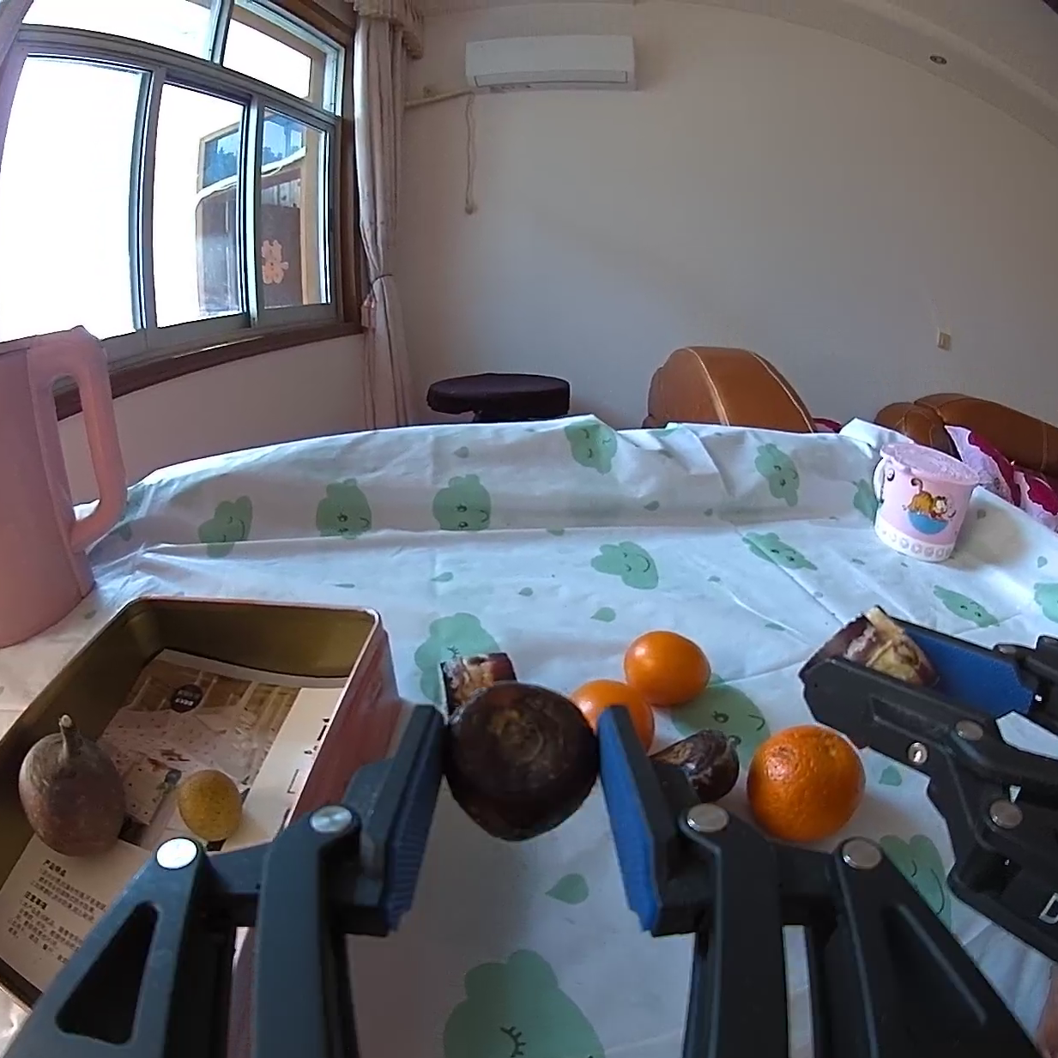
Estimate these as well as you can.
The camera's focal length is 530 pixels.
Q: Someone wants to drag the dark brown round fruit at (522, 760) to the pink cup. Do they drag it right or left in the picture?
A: right
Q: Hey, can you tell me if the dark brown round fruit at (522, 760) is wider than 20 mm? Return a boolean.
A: true
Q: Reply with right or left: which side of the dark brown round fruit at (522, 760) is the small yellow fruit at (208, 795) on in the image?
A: left
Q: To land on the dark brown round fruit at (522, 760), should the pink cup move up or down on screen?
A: down
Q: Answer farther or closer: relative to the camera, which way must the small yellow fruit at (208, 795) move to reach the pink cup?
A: farther
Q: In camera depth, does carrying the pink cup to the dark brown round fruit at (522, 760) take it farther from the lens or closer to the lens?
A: closer
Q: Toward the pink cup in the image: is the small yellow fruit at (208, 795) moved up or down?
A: up
